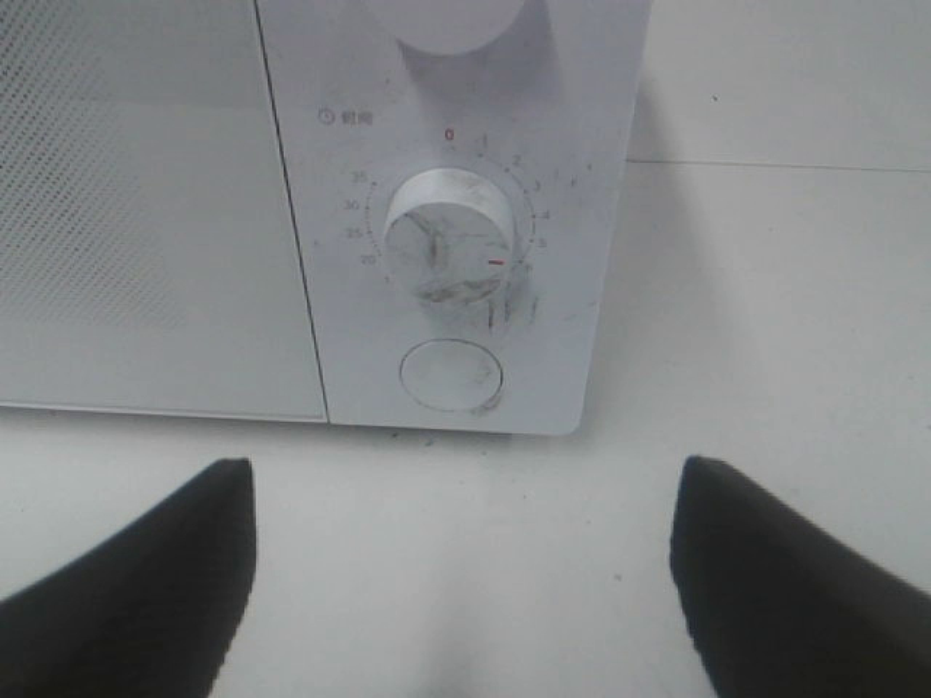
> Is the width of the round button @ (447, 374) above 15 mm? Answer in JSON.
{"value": true}
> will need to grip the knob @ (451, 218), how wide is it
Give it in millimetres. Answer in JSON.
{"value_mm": 35}
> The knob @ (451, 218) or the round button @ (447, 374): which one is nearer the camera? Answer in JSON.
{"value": "knob"}
